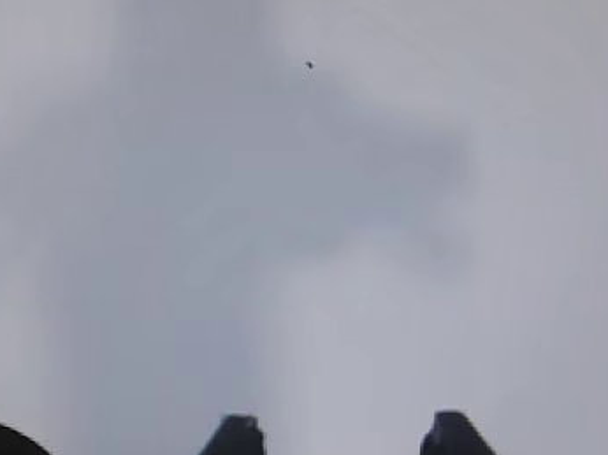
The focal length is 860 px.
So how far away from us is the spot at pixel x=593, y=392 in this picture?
Approximately 30.7 cm

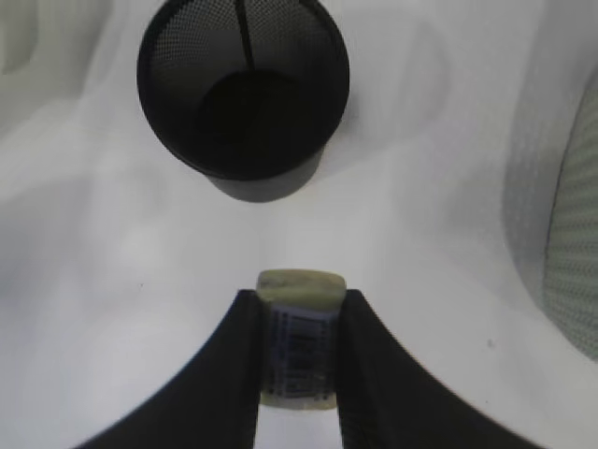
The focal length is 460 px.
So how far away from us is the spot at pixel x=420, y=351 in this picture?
Approximately 26.6 cm

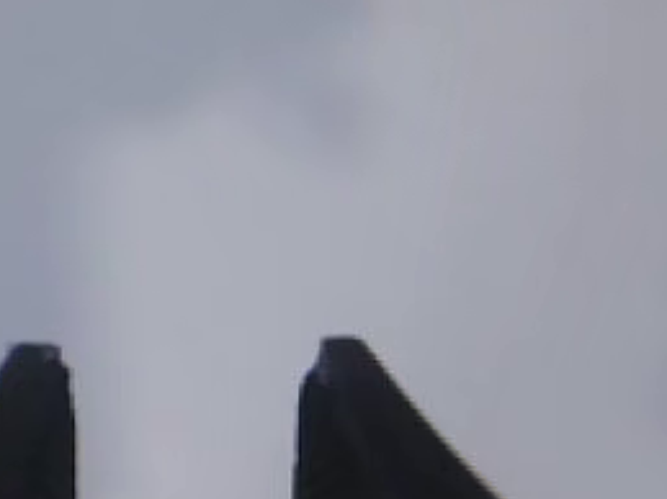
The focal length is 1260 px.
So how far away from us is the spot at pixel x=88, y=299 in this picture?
Approximately 30.4 cm

